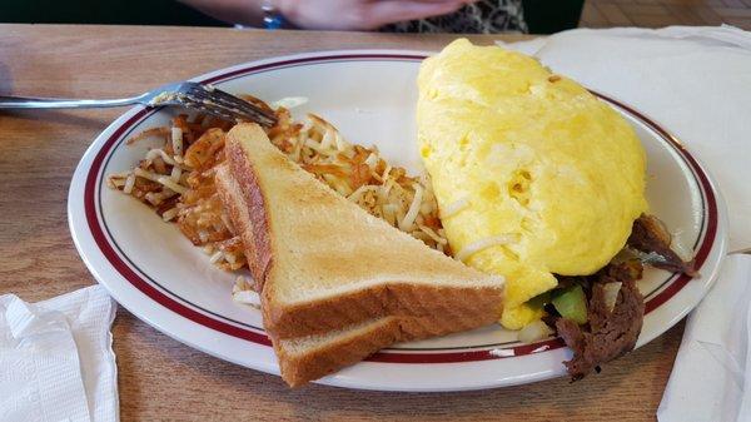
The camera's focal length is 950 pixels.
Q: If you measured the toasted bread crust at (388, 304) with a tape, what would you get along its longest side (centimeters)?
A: 9.6
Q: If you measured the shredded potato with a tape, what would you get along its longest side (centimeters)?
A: 16.4
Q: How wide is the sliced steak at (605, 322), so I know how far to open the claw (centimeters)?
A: 3.3
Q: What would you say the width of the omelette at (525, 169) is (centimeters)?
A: 9.6
